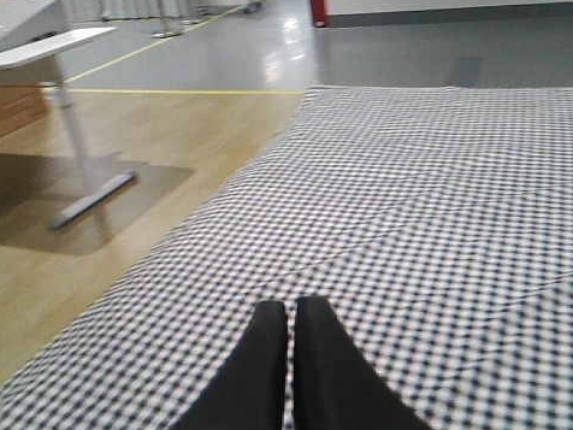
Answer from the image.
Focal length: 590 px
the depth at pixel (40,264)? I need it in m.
From where the picture was taken, pixel (40,264) is about 2.135 metres away.
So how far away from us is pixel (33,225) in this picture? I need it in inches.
The depth of pixel (33,225) is 96.1 inches.
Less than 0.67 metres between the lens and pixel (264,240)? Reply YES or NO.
NO.
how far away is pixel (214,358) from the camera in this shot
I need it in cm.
Seen from the camera, pixel (214,358) lies at a depth of 80.6 centimetres.
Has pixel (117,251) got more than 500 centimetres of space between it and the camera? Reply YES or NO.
NO.
